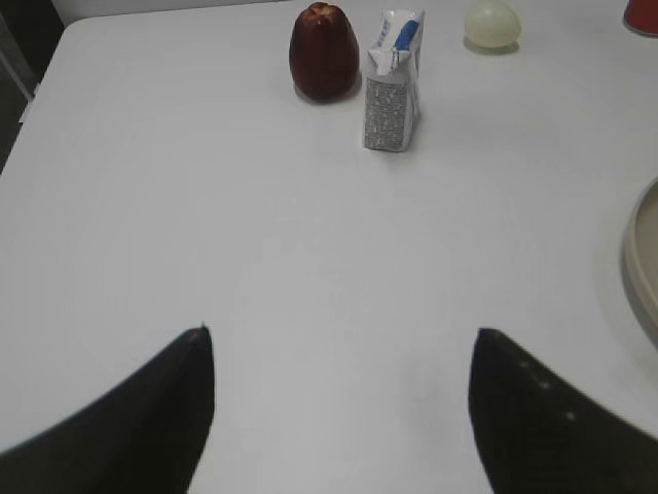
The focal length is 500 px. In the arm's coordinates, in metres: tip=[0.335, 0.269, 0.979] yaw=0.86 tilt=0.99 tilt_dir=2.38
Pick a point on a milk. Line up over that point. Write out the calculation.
Milk: pixel (392, 80)
Spot straight below the gripper: below the picture
Offset right in the picture ≈ 0.052 m
Offset up in the picture ≈ 0.283 m
Picture right, in the arm's axes = (cos(yaw), sin(yaw)) = (cos(0.86), sin(0.86)) = (0.652, 0.758)
Picture up, in the arm's axes = (-sin(yaw), cos(yaw)) = (-0.758, 0.652)
Move = offset right × picture right + offset up × picture up = 0.052 × (0.652, 0.758) + 0.283 × (-0.758, 0.652) = (-0.181, 0.224) m
Target = tip + move = (0.335, 0.269) + (-0.181, 0.224) = (0.154, 0.493) m
Length of the move = √((-0.181)² + 0.224²) = 0.288 m
Already lined up (within 0.02 m)? 0.288 ≥ 0.02, so no
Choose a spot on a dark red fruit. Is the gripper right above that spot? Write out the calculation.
Dark red fruit: pixel (322, 50)
Spot straight below the gripper: below the picture
Offset right in the picture ≈ -0.002 m
Offset up in the picture ≈ 0.367 m
Picture right, in the arm's axes = (cos(yaw), sin(yaw)) = (cos(0.86), sin(0.86)) = (0.652, 0.758)
Picture up, in the arm's axes = (-sin(yaw), cos(yaw)) = (-0.758, 0.652)
Move = offset right × picture right + offset up × picture up = -0.002 × (0.652, 0.758) + 0.367 × (-0.758, 0.652) = (-0.279, 0.238) m
Target = tip + move = (0.335, 0.269) + (-0.279, 0.238) = (0.056, 0.507) m
Length of the move = √((-0.279)² + 0.238²) = 0.367 m
Lined up (within 0.02 m)? 0.367 ≥ 0.02, so no
